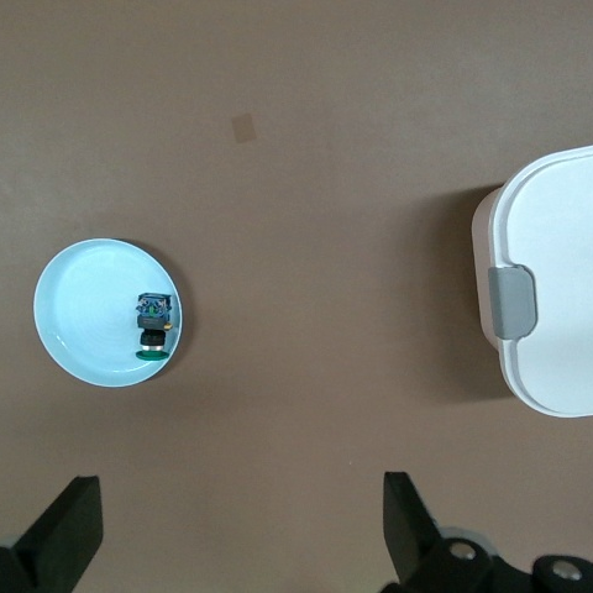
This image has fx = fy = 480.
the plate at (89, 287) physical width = 7 inches
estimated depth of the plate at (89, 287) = 23 inches
